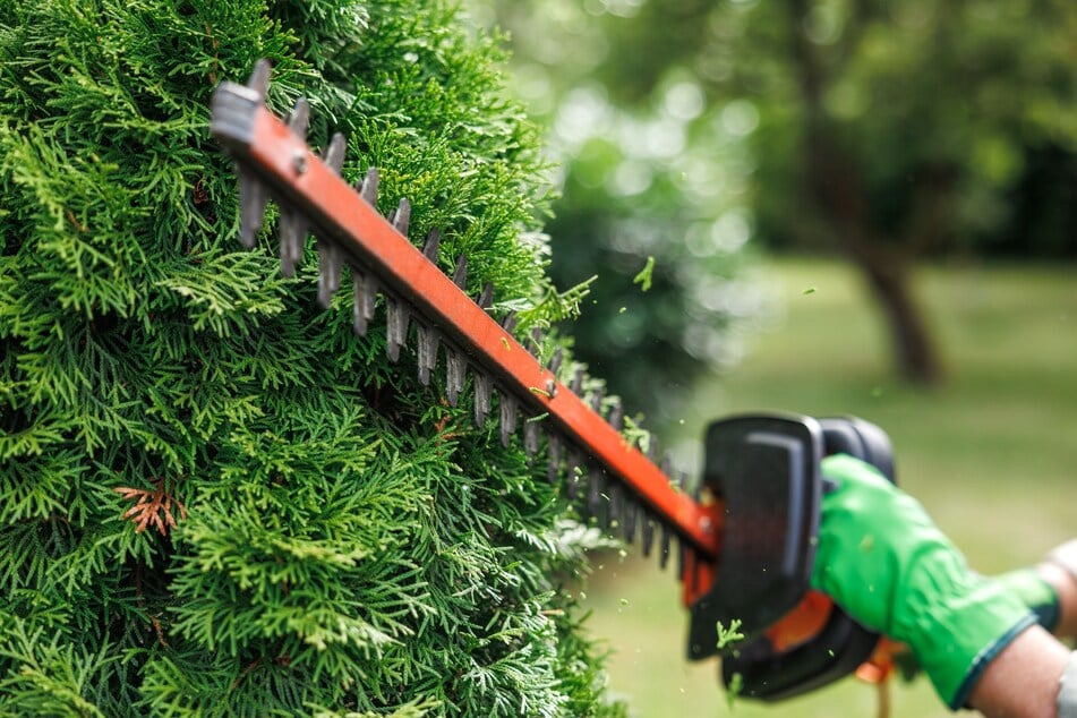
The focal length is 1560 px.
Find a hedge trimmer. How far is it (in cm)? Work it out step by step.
Location: (574, 422)
Edges: (212, 122), (880, 672)
Size in the image = sqrt((880 - 212)**2 + (672 - 122)**2) = 865 px
Real size ~ 62.8 cm
Distance = focal length * real size / size in the image = 1560 * 62.8 / 865 = 113.3 cm
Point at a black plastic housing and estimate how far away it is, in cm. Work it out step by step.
Location: (779, 548)
Edges: (770, 700), (786, 417)
Size in the image = sqrt((786 - 770)**2 + (700 - 417)**2) = 283 px
Real size ~ 22.5 cm
Distance = focal length * real size / size in the image = 1560 * 22.5 / 283 = 124.0 cm
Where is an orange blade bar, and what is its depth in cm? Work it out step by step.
Location: (444, 304)
Edges: (216, 100), (716, 545)
Size in the image = sqrt((716 - 216)**2 + (545 - 100)**2) = 669 px
Real size ~ 40.0 cm
Distance = focal length * real size / size in the image = 1560 * 40.0 / 669 = 93.3 cm
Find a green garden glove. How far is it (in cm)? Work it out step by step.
Location: (909, 580)
Edges: (823, 460), (986, 664)
Size in the image = sqrt((986 - 823)**2 + (664 - 460)**2) = 261 px
Real size ~ 19.6 cm
Distance = focal length * real size / size in the image = 1560 * 19.6 / 261 = 117.1 cm
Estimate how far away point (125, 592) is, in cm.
96.9
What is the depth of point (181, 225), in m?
0.941
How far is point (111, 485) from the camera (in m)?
0.952
